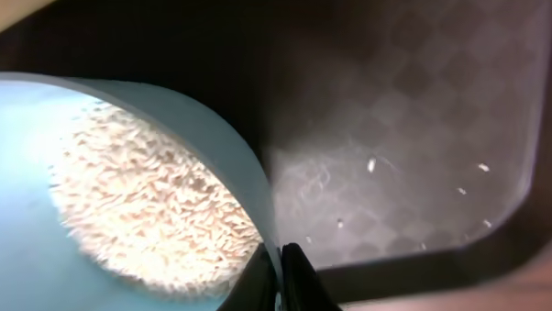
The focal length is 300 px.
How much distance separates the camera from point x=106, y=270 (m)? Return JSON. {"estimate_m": 0.14}
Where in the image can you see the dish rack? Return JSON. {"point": null}
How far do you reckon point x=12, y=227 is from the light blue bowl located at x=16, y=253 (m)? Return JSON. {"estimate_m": 0.01}
